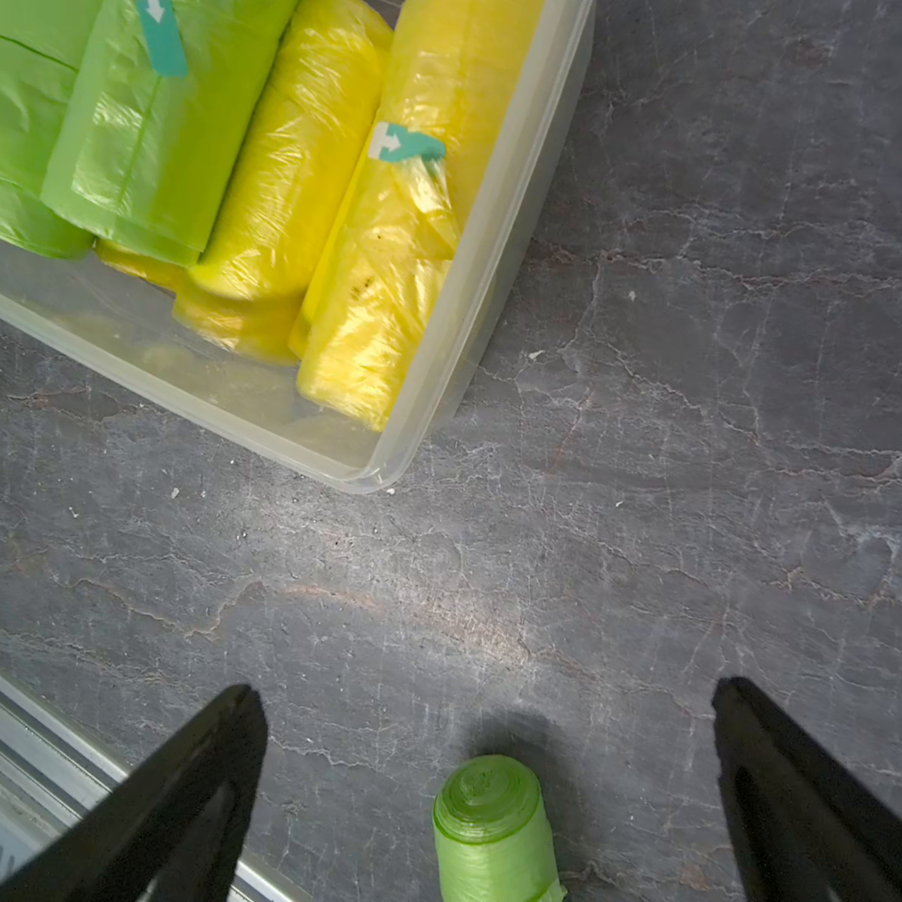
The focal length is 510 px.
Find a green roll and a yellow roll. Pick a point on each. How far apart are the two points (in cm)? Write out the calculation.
Green roll: at (491, 824), depth: about 20.7 cm
Yellow roll: at (461, 42), depth: about 14.1 cm
Difference in the image plane: about 25.2 cm
Depth difference = 20.7 - 14.1 = 6.6 cm
Distance = sqrt(difference in the image plane^2 + depth difference^2) = sqrt(25.2^2 + 6.6^2) = 26.0 cm
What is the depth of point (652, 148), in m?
0.214
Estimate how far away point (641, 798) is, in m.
0.235
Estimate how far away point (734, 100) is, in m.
0.206
